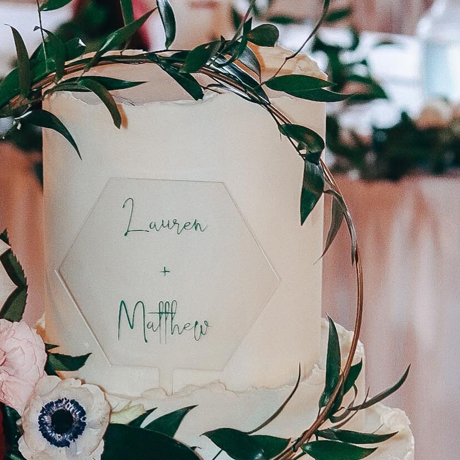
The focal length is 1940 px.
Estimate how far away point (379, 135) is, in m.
2.186
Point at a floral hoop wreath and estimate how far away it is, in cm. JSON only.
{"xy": [6, 365], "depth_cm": 94.7}
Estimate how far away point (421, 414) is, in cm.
226.8
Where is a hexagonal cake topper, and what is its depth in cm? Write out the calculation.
Location: (167, 275)
Edges: (87, 215), (246, 333)
Span in pixels = √((246 - 87)² + (333 - 215)²) = 198 px
Actual span ≈ 10.4 cm
Distance from the camera = focal length × actual span / span in pixels = 1940 × 10.4 / 198 = 101.9 cm
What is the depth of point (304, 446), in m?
0.994
